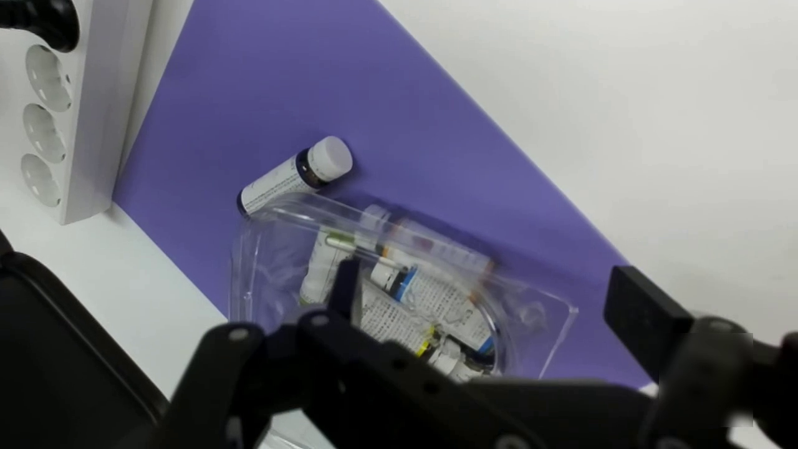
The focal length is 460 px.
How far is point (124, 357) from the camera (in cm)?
45.4
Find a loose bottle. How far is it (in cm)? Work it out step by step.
Location: (296, 174)
Edges: (284, 161), (301, 192)
Size in the image = √((301 − 284)² + (192 − 161)²) = 35 px
Real size ≈ 2.0 cm
Depth = focal length × real size ÷ size in the image = 460 × 2.0 ÷ 35 = 26.3 cm
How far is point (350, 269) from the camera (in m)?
0.146
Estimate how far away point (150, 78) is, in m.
0.298
